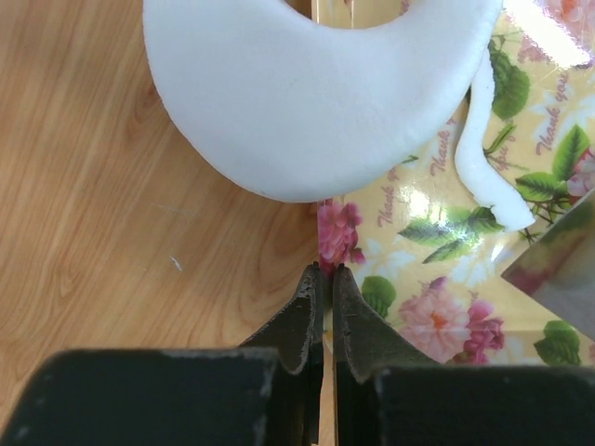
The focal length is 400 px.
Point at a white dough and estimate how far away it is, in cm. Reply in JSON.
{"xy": [305, 102], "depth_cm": 10.0}
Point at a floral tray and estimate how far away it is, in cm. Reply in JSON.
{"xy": [588, 69], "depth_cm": 12.5}
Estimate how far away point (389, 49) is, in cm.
9.5
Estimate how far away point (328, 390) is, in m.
0.068
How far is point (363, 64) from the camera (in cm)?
9.6
